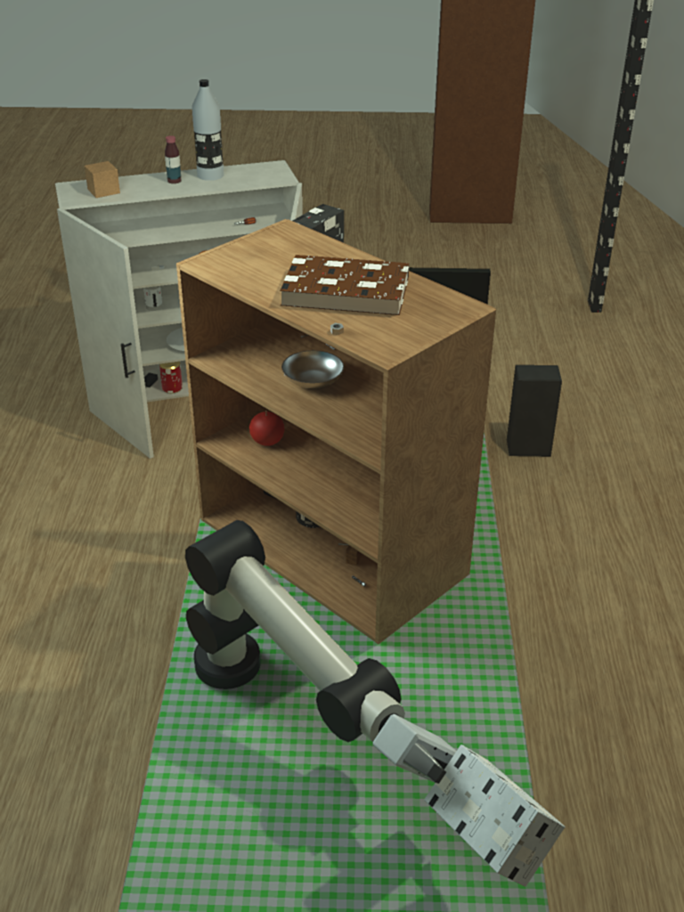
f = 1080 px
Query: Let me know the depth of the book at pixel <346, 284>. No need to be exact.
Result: 1.8 metres
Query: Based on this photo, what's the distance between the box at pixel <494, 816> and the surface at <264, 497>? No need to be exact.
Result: 1.0 metres
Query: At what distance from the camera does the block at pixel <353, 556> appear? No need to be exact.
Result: 2.1 metres
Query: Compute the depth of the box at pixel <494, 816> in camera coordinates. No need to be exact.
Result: 1.4 metres
